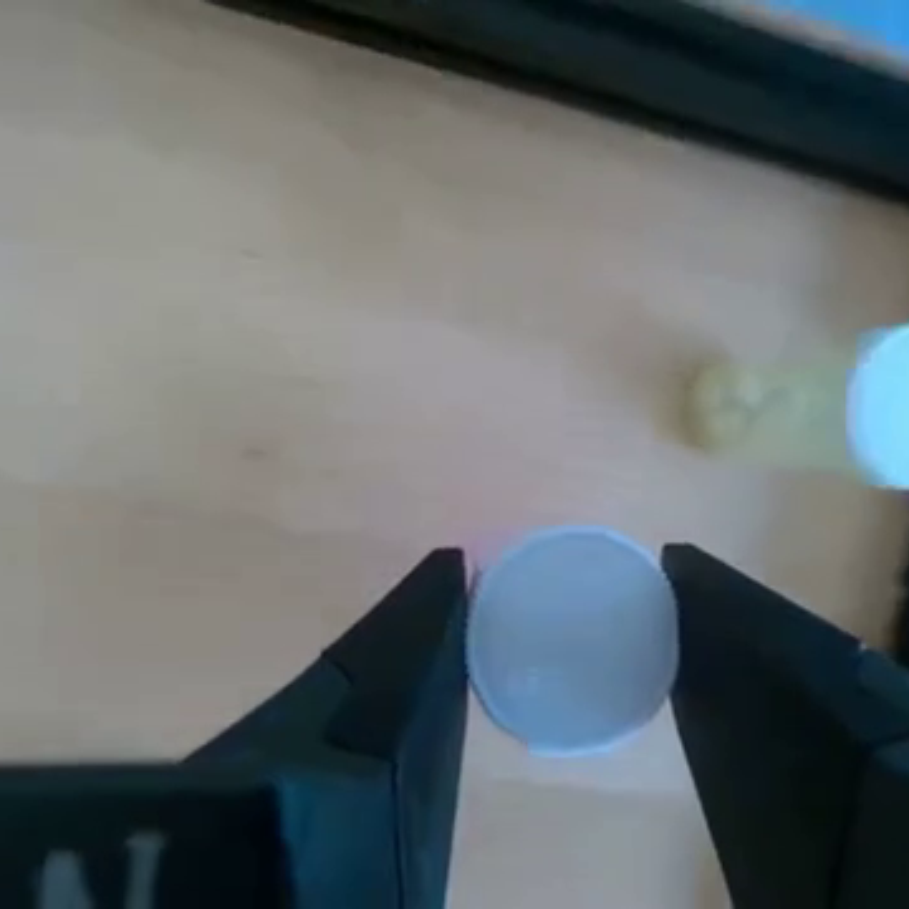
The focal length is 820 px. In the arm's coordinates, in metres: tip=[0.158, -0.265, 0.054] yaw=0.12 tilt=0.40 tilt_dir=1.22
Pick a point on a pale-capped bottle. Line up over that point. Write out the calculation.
Pale-capped bottle: at (564, 632)
Spot straight below the gripper: (556, 590)
Gap right in the image ≈ -0.002 m
Gap up in the image ≈ -0.002 m
Image right, in the arm's axes = (cos(yaw), sin(yaw)) = (cos(0.12), sin(0.12)) = (0.993, 0.120)
Image up, in the arm's axes = (-sin(yaw), cos(yaw)) = (-0.120, 0.993)
Move = gap right · image right + gap up · image up = -0.002 · (0.993, 0.120) + (-0.002) · (-0.120, 0.993) = (-0.002, -0.002) m
Target = tip + move = (0.158, -0.265) + (-0.002, -0.002) = (0.156, -0.267) m
Distance to move = √((-0.002)² + (-0.002)²) = 0.003 m
Lined up before the move (within 0.02 m)? 0.003 < 0.02, so yes
